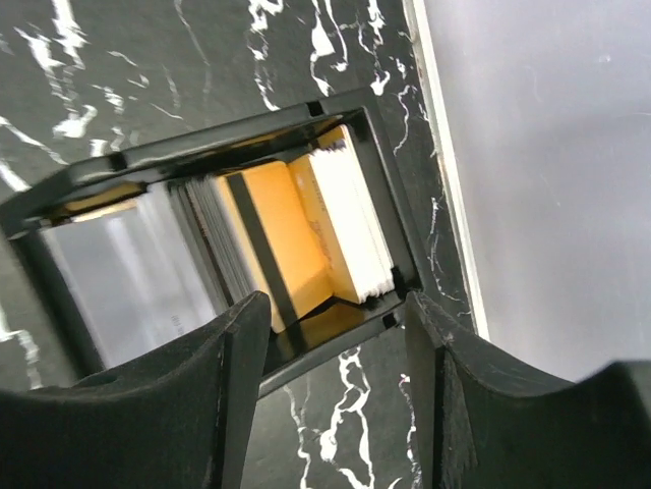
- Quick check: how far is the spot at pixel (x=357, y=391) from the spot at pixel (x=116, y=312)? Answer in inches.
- Looks like 6.6in.
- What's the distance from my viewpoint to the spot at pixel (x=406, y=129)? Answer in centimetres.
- Estimated at 32.1cm.
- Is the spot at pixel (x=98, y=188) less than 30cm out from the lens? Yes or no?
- Yes.
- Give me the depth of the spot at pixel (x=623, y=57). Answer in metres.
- Its depth is about 0.228m.
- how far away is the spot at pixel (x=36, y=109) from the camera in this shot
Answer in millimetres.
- Somewhere near 237mm.
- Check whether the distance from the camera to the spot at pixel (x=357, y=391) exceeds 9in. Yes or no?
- Yes.
